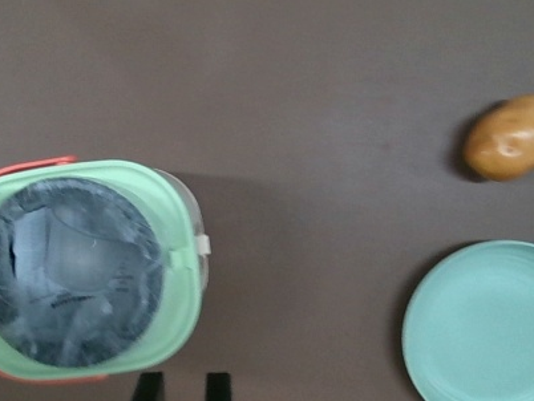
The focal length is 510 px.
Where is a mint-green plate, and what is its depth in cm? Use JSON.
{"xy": [505, 336], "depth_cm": 52.0}
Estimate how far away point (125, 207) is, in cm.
36.7
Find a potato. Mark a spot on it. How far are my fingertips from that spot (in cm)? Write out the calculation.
Where the fingertips would meet: pixel (189, 386), depth: about 15.5 cm
Potato: pixel (514, 137), depth: about 47.1 cm
Ahead = object depth - fingertip depth = 47.1 - 15.5 = 31.6 cm
Right of the fingertips: about 28.1 cm
Down from the fingertips: about -12.1 cm
Total distance = sqrt(ahead^2 + right^2 + down^2) = sqrt(31.6^2 + 28.1^2 + (-12.1)^2) = 44.0 cm
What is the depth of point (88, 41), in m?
0.543
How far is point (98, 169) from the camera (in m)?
0.380
